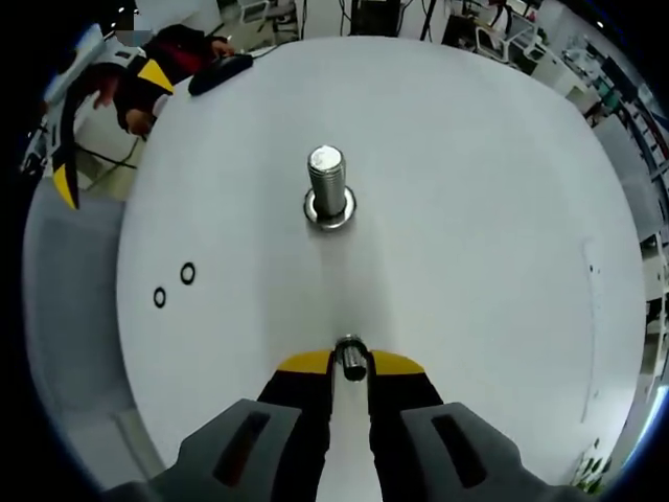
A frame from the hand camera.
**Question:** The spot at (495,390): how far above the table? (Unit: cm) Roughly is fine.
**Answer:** 0 cm.

